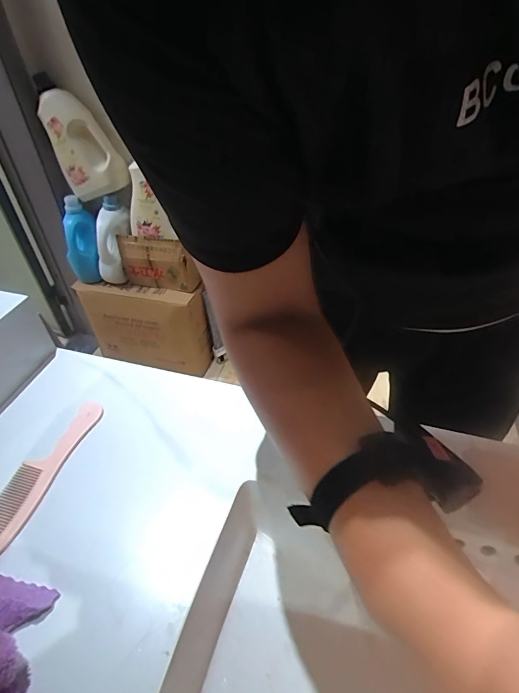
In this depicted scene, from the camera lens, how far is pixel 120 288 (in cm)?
148.9

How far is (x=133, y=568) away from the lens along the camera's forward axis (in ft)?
1.261

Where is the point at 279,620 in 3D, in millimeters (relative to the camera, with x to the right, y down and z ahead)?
(21, 295, 423)

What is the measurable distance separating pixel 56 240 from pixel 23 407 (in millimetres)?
1515

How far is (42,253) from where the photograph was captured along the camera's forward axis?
1750 millimetres

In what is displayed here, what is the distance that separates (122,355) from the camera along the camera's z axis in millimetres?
1528

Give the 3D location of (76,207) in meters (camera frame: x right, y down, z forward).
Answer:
(-0.649, -0.492, 1.387)

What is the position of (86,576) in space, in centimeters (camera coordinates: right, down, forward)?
(-16.7, 22.1, 37.8)

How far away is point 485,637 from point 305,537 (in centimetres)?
29.4

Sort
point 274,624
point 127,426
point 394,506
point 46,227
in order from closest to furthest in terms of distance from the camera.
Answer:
point 394,506 → point 274,624 → point 127,426 → point 46,227

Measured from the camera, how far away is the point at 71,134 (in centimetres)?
125.6

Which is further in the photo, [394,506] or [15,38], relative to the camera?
[15,38]

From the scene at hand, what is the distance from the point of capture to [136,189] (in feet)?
4.246

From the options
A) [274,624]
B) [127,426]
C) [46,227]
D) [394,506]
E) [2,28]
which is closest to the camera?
[394,506]

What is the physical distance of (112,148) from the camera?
4.321 feet

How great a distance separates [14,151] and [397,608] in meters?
1.858

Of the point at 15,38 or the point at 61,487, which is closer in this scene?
the point at 61,487

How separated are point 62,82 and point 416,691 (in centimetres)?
180.1

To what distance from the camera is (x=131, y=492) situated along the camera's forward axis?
1.499ft

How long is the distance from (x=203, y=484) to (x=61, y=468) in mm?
167

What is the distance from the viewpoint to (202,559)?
1.251 ft

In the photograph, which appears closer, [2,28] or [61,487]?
[61,487]

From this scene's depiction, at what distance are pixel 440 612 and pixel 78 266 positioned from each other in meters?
1.518
